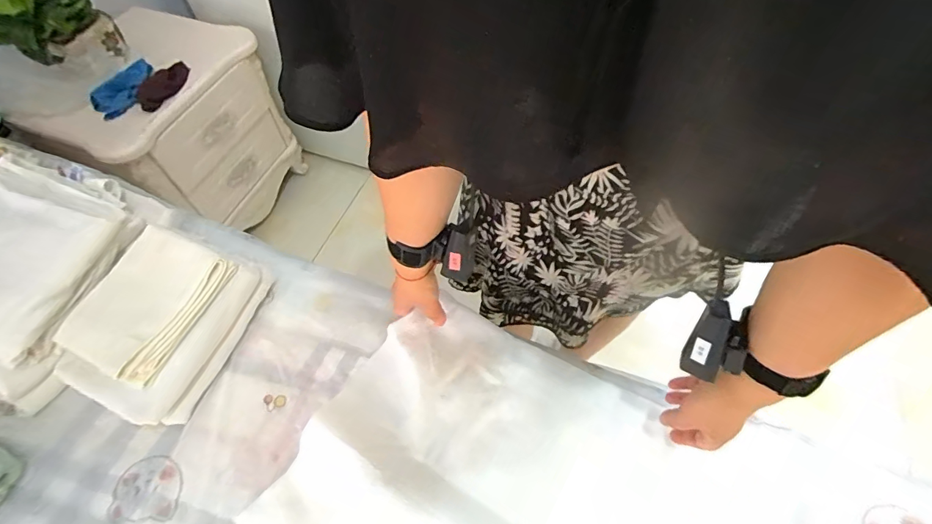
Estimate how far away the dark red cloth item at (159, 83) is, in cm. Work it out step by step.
Opposite edges: (139, 104), (186, 65)
Real size ≈ 13.2 cm
Apparent size = √((186 - 139)² + (104 - 65)²) = 61 px
Focal length ≈ 430 px
Distance from the camera = focal length · real size / apparent size = 430 · 13.2 / 61 = 93.0 cm
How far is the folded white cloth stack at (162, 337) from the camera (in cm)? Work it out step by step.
Opposite edges: (202, 245), (104, 406)
Real size ≈ 25.2 cm
Apparent size = √((202 - 104)² + (406 - 245)²) = 188 px
Distance from the camera = focal length · real size / apparent size = 430 · 25.2 / 188 = 57.6 cm
